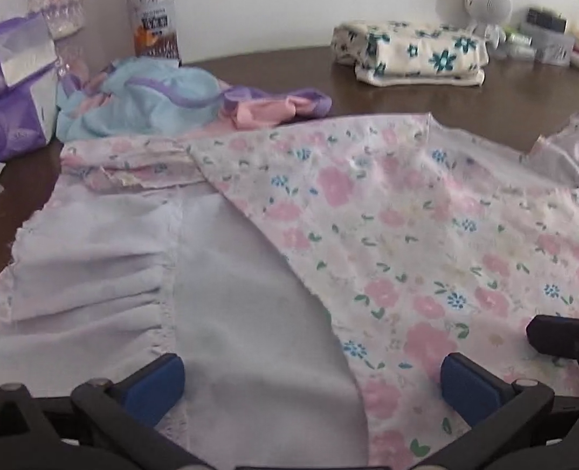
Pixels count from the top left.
Depth of the drink bottle at (152, 4) from the viewer? Measured from the camera, the drink bottle at (152, 4) is 43.8 cm away.
please estimate depth for the surface at (489, 6) The z-distance from the camera to the surface at (489, 6) is 52.2 cm.
The surface at (263, 381) and the pink floral garment at (422, 251): which one is nearer to the camera? Checking the surface at (263, 381) against the pink floral garment at (422, 251), the one with less depth is the surface at (263, 381).
Work out how far the surface at (524, 157) is from the camera's viewpoint. The distance between the camera and the surface at (524, 157) comes out to 27.5 cm.
